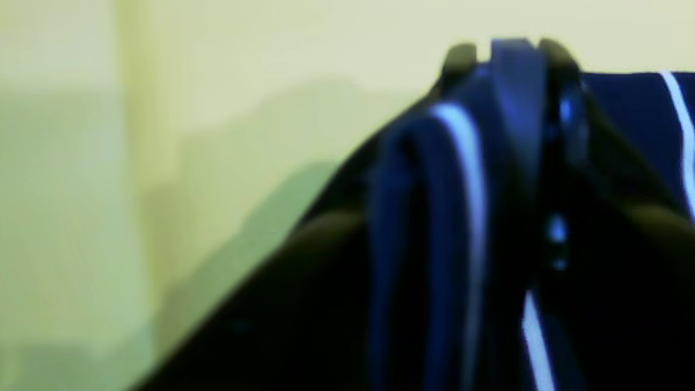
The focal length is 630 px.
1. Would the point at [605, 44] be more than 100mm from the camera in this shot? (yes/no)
yes
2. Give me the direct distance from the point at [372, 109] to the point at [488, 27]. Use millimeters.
roughly 50mm
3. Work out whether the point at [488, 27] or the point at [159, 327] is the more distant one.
the point at [488, 27]
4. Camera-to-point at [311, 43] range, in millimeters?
roughly 185mm
